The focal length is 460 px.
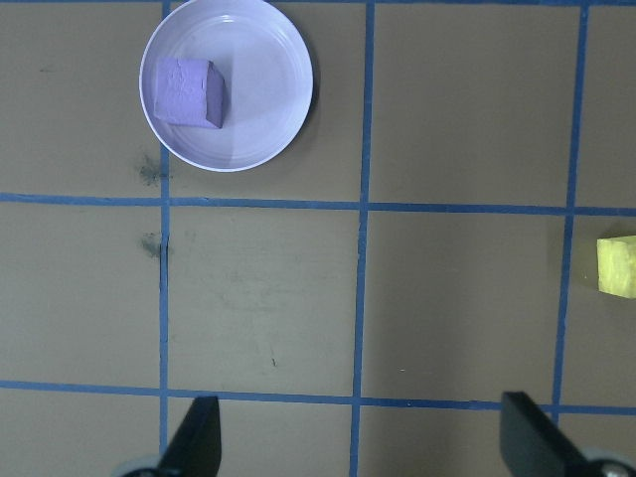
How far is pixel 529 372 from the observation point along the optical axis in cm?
55.2

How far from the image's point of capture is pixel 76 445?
1.916ft

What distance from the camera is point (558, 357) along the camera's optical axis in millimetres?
549

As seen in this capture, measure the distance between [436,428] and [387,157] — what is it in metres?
0.336

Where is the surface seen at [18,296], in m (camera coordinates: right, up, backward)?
(-0.383, -0.076, -0.574)

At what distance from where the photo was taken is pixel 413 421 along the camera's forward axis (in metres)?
0.563

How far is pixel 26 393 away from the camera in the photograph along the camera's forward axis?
58.2 cm

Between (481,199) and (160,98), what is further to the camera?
(481,199)

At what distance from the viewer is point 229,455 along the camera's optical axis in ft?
1.889

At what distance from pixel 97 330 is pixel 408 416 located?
1.312 feet

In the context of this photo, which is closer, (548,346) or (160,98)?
(160,98)

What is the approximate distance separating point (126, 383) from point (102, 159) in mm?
279

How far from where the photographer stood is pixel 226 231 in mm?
557

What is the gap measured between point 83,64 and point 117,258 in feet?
0.782

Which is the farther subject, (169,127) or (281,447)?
(281,447)

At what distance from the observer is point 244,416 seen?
571mm

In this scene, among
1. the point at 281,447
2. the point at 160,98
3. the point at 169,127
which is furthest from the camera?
the point at 281,447

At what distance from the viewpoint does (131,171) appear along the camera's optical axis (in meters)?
0.558

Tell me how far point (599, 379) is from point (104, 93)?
2.253 ft

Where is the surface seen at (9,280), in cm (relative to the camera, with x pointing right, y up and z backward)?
(-39.4, -5.6, -57.3)

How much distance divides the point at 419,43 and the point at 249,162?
9.47 inches

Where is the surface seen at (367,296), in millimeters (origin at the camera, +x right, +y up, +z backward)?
(53, -74, -555)

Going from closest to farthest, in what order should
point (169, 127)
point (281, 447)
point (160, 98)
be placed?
point (160, 98)
point (169, 127)
point (281, 447)
